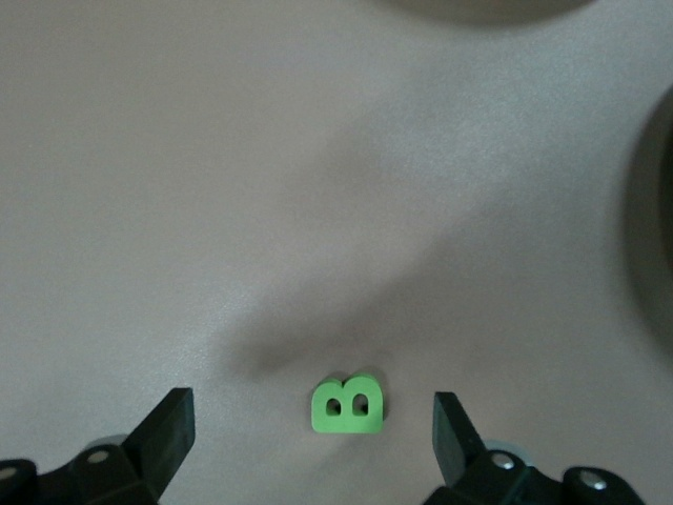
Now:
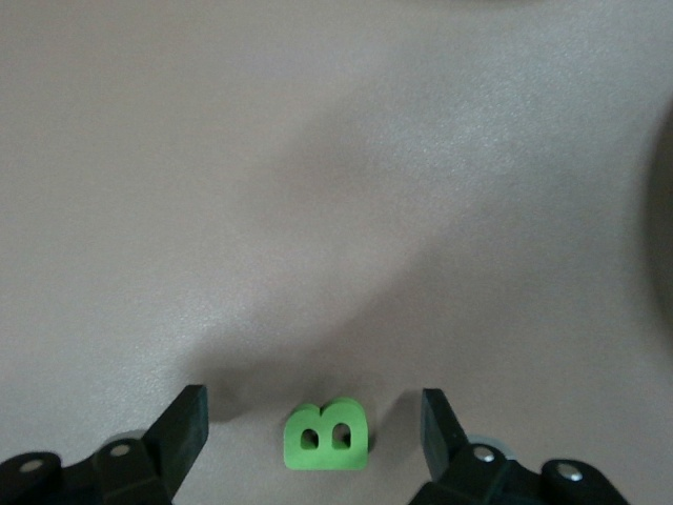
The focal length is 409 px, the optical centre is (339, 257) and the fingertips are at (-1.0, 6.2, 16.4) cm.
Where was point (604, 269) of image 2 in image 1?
[587, 264]
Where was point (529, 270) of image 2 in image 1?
[522, 265]
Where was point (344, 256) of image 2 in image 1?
[362, 252]
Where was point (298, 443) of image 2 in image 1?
[323, 410]
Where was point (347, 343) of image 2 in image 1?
[365, 326]
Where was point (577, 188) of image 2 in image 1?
[564, 194]
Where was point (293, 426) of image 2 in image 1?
[320, 396]
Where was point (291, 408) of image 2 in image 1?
[318, 381]
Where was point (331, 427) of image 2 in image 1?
[352, 397]
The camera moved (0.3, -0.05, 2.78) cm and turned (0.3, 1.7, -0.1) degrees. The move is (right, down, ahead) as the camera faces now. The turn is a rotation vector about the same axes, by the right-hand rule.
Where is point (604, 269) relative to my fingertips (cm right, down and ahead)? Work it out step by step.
In image 1: (587, 264)
Lens distortion: small
With the camera's turn undone = (587, 264) rotated by (-0.3, -1.7, 0.1) degrees = (571, 266)
Disparity in x = 571 − 604 = -33 px
Pixels from centre = 571 − 339 = 232 px
Depth = (focal length × move right − pixels from centre × move ahead) / disparity = (409 × 0.3 − 232 × 2.78) / (-33) = (122.7 − 644.96) / (-33) = -522.26 / (-33) = 15.8 cm
Right of the camera = (x − centre x) × depth / focal length = (604 − 339) × 15.8 / 409 = 10.2 cm
Down from the camera = (y − centre y) × depth / focal length = (269 − 257) × 15.8 / 409 = 0.5 cm
From the fingertips = (right, down, depth) − fingertips = (10.2, 0.5, 15.8) − (-1.0, 6.2, 16.4) = (11.2, -5.7, -0.6) cm
Between the fingers? no
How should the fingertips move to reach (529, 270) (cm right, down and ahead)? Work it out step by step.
In image 1: (522, 265)
Lens distortion: small
With the camera's turn undone = (522, 265) rotated by (-0.3, -1.7, 0.1) degrees = (508, 267)
Disparity in x = 508 − 529 = -21 px
Pixels from centre = 508 − 339 = 169 px
Depth = (focal length × move right − pixels from centre × move ahead) / disparity = (409 × 0.3 − 169 × 2.78) / (-21) = (122.7 − 469.82) / (-21) = -347.12 / (-21) = 16.5 cm
Right of the camera = (x − centre x) × depth / focal length = (529 − 339) × 16.5 / 409 = 7.7 cm
Down from the camera = (y − centre y) × depth / focal length = (270 − 257) × 16.5 / 409 = 0.5 cm
From the fingertips = (right, down, depth) − fingertips = (7.7, 0.5, 16.5) − (-1.0, 6.2, 16.4) = (8.7, -5.7, 0.1) cm
Between the fingers? no
